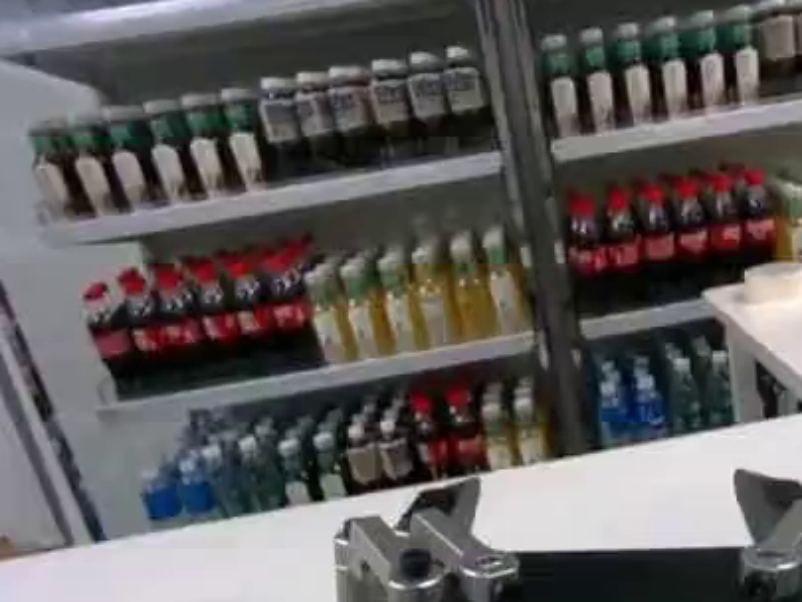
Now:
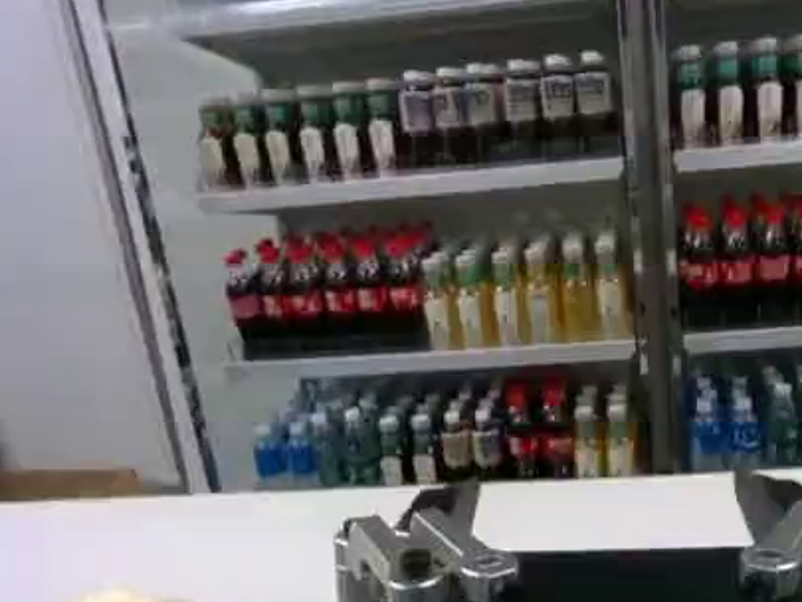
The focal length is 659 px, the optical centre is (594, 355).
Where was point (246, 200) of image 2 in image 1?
[100, 229]
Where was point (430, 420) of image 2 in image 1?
[334, 438]
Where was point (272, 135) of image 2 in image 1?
[120, 157]
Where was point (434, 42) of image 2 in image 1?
[291, 47]
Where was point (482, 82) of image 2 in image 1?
[346, 85]
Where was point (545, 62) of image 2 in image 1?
[410, 61]
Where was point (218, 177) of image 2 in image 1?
[63, 206]
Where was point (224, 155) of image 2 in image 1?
[66, 182]
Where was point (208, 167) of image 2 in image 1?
[49, 196]
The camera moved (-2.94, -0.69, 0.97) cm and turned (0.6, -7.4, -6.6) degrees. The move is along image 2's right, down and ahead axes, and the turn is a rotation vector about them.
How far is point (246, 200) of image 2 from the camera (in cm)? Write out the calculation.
Same point in image 1: (100, 229)
Lens distortion: small
Corrected for the turn = (100, 229) rotated by (-0.6, 7.4, 6.6) degrees = (238, 199)
Shift in x = 238 - 246 = -8 px, too small to triangulate
Estimated depth ≈ 133.2 cm
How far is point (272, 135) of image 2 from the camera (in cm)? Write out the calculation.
Same point in image 1: (120, 157)
Lens distortion: small
Corrected for the turn = (120, 157) rotated by (-0.6, 7.4, 6.6) degrees = (263, 135)
Shift in x = 263 - 272 = -9 px, too small to triangulate
Estimated depth ≈ 132.9 cm
